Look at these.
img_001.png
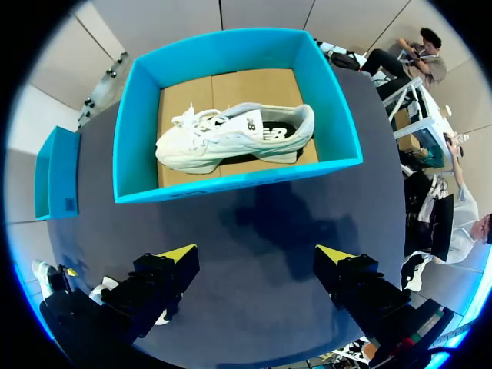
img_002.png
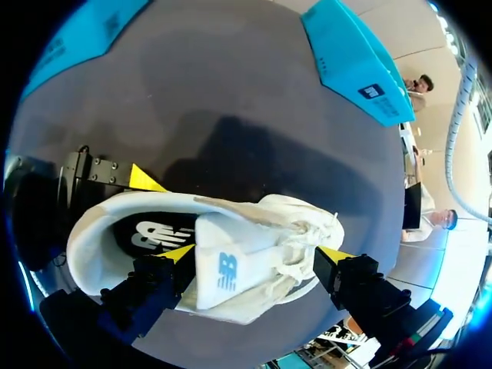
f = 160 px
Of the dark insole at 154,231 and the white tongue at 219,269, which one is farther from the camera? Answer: the dark insole
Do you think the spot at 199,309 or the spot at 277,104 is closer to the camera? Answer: the spot at 199,309
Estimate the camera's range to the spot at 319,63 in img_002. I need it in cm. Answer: about 25.4 cm
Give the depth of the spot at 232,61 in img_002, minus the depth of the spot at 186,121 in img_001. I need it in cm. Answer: -4.4 cm
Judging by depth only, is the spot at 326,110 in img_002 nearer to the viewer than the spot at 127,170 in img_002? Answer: no
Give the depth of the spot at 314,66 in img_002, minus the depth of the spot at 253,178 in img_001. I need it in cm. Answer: 7.4 cm
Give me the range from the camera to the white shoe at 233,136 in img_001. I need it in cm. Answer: about 20.9 cm
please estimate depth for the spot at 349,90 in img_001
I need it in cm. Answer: about 35.5 cm
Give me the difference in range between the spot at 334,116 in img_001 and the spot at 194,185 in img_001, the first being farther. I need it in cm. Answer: about 5.2 cm
